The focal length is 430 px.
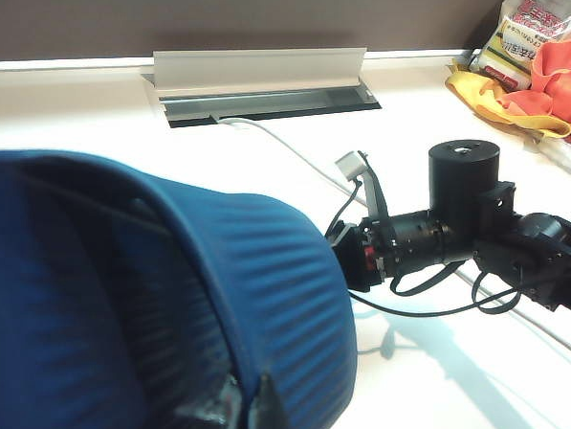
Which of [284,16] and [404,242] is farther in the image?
[284,16]

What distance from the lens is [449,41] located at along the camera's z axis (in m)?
0.882

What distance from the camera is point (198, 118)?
641 mm

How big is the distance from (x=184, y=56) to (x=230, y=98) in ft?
0.299

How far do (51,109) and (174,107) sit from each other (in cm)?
16.1

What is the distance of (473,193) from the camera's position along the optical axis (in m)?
0.381

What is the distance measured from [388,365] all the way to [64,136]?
19.00 inches

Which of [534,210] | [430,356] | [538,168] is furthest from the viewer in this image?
[538,168]

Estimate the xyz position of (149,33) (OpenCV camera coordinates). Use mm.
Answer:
(-195, -261, 628)

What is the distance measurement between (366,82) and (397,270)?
1.651ft

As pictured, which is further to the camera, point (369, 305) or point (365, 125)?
point (365, 125)

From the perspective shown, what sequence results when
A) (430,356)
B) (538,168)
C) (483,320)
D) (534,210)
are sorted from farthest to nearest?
(538,168) → (534,210) → (483,320) → (430,356)

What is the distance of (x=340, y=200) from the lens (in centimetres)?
60.3

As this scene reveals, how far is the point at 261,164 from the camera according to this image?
2.007ft

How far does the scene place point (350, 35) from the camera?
2.539 ft

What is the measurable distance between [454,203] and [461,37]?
0.643m

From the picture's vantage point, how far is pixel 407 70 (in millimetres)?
864

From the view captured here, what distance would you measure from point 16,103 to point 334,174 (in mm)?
438

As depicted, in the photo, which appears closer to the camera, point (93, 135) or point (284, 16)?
point (93, 135)

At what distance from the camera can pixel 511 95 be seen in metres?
0.800

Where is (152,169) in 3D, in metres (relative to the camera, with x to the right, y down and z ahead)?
(-0.172, -0.059, 0.563)

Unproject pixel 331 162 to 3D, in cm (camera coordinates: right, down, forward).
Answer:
(6.9, -7.8, 64.7)

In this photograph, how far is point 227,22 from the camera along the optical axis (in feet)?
2.168
